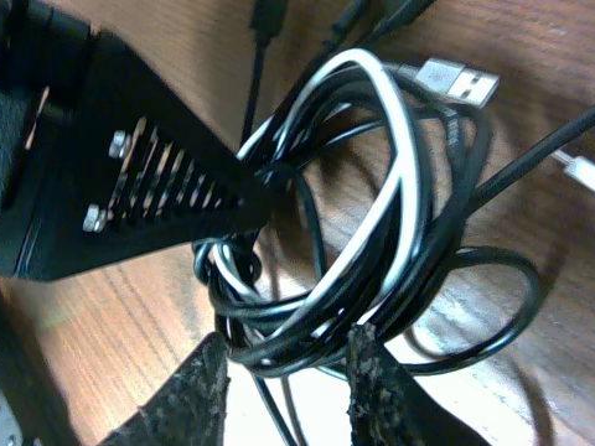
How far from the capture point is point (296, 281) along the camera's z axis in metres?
0.18

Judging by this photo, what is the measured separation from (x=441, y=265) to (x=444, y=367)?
0.170ft

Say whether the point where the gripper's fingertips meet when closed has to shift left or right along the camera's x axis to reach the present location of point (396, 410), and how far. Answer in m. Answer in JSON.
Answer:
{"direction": "right", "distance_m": 0.020}

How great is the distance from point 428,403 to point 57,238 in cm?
9.0

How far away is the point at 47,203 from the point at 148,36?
0.20m

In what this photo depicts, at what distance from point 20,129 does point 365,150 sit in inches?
4.83

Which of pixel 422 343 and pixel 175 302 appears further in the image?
pixel 175 302

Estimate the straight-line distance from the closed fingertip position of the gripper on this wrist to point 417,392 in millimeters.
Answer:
39

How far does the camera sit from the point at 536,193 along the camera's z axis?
0.14 m

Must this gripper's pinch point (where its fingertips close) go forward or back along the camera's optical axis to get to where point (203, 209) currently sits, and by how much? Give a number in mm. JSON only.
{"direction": "forward", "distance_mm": 34}

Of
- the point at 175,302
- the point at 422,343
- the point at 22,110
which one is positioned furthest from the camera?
the point at 175,302

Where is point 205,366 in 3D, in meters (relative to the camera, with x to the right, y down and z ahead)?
(-0.017, 0.027, 0.074)

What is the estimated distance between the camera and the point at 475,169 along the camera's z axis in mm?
115

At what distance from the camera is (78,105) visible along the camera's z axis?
89 mm

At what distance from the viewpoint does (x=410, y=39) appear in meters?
0.16

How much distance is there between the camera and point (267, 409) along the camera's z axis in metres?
0.19

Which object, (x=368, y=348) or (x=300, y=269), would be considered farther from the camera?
(x=300, y=269)

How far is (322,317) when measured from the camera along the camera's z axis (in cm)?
11.8

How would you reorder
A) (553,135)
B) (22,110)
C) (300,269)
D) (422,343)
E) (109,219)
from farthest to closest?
(300,269) → (422,343) → (553,135) → (109,219) → (22,110)

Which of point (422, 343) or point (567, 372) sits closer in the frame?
point (567, 372)

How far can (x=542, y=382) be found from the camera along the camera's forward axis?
0.437 ft

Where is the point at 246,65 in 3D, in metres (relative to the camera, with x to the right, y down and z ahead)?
(-0.027, -0.082, 0.206)

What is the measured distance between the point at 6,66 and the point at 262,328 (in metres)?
0.10

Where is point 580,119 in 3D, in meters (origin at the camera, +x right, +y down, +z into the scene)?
(0.086, -0.032, 0.126)

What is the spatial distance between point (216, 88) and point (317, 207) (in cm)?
9.3

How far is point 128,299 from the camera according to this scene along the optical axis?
10.01 inches

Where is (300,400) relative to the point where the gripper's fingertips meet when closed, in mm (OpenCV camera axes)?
(6, 46, 87)
